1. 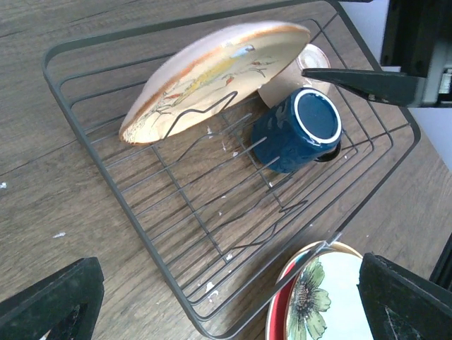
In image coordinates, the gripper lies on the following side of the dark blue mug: left.
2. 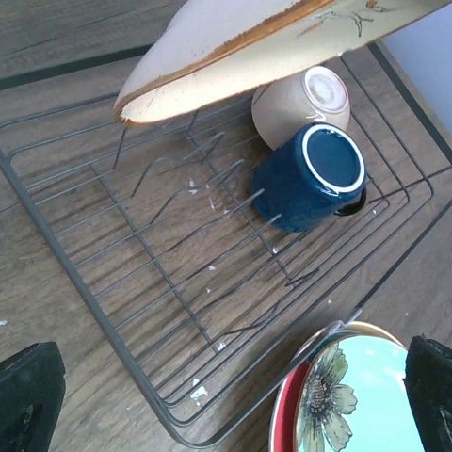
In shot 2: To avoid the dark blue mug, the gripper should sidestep left.
